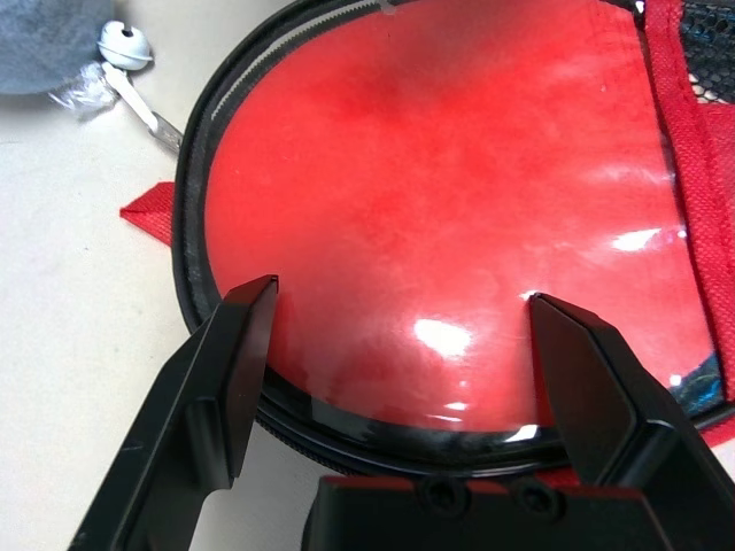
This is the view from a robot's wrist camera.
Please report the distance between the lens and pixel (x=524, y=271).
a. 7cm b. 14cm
b
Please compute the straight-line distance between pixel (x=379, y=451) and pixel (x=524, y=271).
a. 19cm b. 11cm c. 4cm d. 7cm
d
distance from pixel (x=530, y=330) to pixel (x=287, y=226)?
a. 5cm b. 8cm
b
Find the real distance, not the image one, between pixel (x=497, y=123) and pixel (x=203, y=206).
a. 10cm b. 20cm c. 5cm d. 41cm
a
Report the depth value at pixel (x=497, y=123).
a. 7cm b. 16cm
b
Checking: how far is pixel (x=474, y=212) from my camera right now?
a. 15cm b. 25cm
a
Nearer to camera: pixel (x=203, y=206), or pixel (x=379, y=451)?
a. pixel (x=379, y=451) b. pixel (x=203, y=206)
a
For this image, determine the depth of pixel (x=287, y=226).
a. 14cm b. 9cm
a
